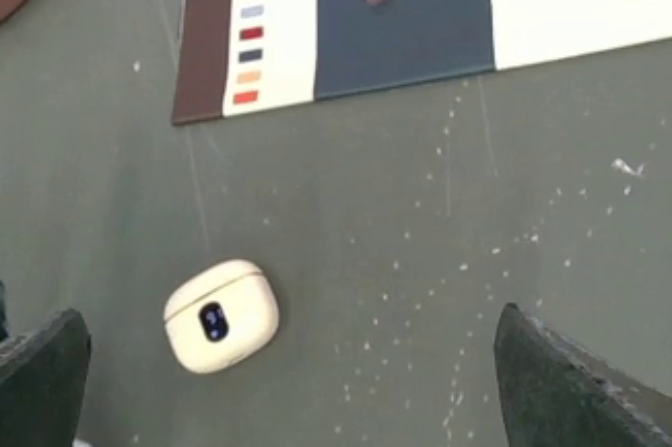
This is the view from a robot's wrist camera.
Query: Is the white charging case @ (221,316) less than 400 millimeters from the gripper's fingertips?
Result: Yep.
